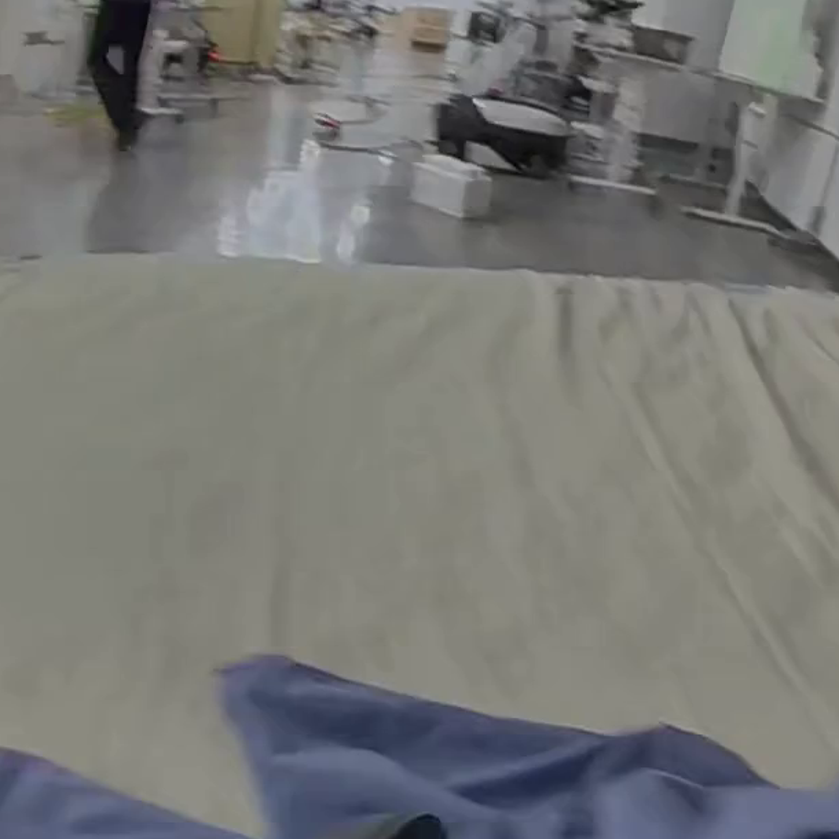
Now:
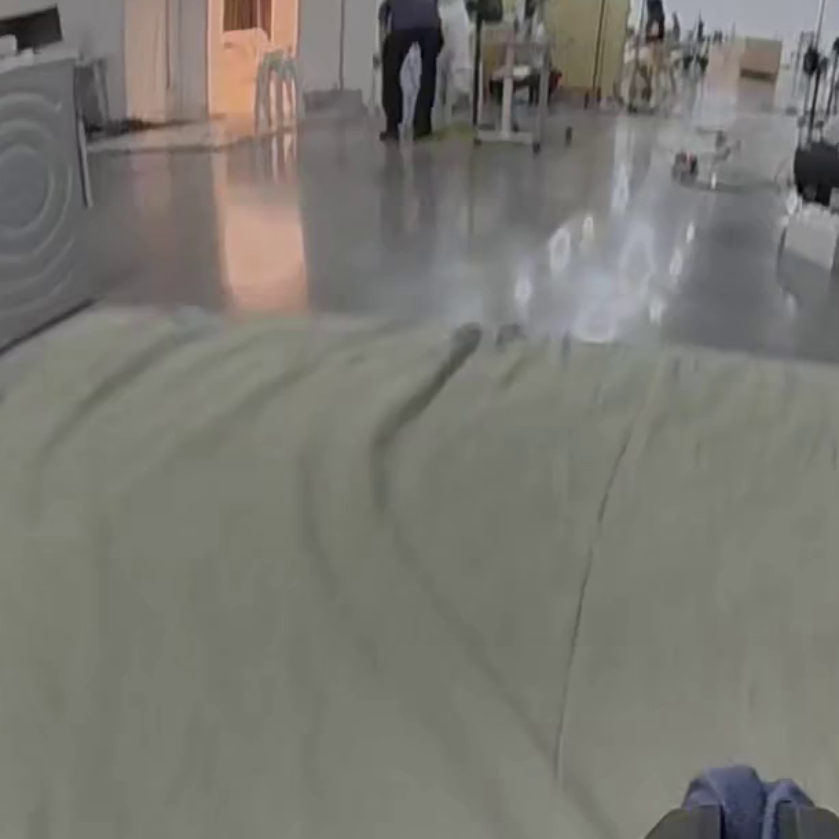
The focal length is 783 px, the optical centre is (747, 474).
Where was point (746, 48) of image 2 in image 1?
[418, 20]
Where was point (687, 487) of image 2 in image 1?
[131, 373]
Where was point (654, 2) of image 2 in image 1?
out of view
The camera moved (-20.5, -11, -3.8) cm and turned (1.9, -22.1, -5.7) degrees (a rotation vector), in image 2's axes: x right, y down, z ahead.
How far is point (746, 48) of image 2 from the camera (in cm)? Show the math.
Same point in image 1: (418, 20)
Lens distortion: too large to triangulate
Depth by eye ≈ 596.3 cm
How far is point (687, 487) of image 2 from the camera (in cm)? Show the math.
Same point in image 1: (131, 373)
Lens distortion: too large to triangulate
Depth by eye ≈ 68.3 cm
